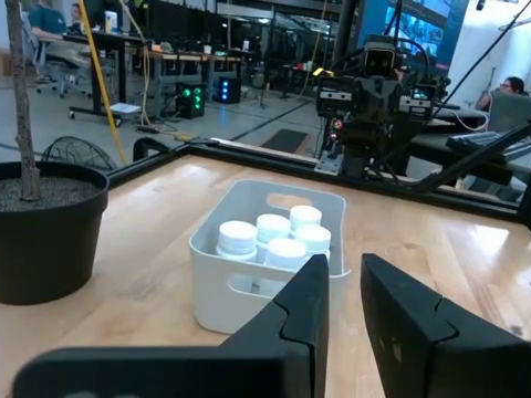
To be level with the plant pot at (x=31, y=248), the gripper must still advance 15.9 cm.
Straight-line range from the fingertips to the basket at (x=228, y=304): 21.9 cm.
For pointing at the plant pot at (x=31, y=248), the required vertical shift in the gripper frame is down.
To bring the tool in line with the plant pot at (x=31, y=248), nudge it left.
